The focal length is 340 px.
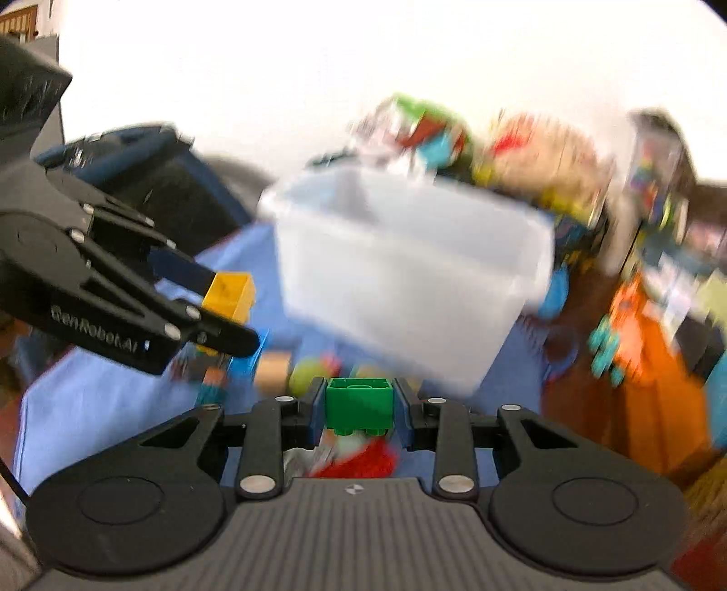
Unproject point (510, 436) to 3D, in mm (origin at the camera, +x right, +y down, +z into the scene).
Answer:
(36, 31, 71)

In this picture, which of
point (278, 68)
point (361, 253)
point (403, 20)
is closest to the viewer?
point (361, 253)

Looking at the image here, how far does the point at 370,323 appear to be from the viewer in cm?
32.0

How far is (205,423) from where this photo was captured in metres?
0.076

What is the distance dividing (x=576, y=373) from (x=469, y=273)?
243mm

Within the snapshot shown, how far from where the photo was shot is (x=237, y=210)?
833mm

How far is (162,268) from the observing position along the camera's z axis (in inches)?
7.11

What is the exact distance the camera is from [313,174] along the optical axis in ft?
1.191

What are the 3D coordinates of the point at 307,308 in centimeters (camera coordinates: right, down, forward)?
(-5.6, 0.2, 35.8)

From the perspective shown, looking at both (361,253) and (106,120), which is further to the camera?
(106,120)

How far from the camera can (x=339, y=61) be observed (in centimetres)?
66.1

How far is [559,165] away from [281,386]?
1.624 ft

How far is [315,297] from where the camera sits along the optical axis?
339 millimetres

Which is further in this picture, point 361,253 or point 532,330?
point 532,330

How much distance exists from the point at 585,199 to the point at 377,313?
41.4cm

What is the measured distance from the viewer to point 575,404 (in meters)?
0.310

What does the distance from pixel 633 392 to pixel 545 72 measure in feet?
1.990
